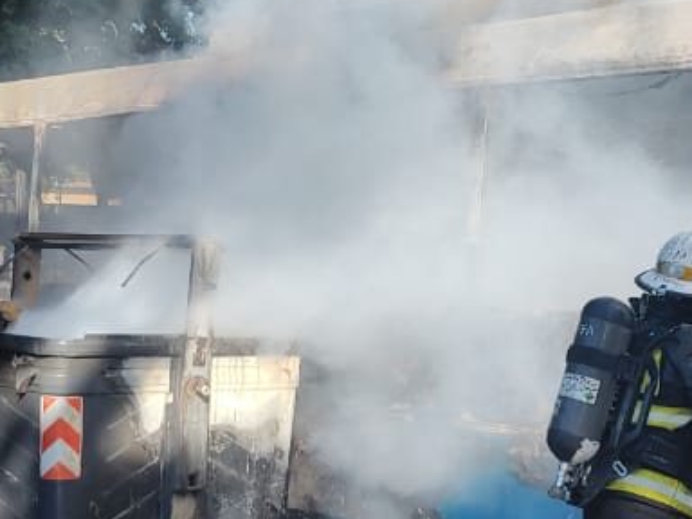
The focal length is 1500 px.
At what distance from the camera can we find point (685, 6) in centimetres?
674

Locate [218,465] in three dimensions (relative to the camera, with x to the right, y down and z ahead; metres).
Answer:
(-0.62, 1.02, 7.51)

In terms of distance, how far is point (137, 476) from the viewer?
7.24 meters

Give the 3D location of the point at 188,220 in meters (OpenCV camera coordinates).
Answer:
(-0.98, -0.24, 9.59)

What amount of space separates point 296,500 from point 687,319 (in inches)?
150

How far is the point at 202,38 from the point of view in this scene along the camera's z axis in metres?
9.61

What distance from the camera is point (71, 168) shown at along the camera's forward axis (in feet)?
34.3

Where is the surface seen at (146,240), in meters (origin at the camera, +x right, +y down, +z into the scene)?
(-1.09, -0.10, 8.49)

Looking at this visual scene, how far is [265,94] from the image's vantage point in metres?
8.78

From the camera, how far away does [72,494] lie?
7.03 metres

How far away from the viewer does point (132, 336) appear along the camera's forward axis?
717 cm

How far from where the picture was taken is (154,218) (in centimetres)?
990

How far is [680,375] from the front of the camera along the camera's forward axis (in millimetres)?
4483
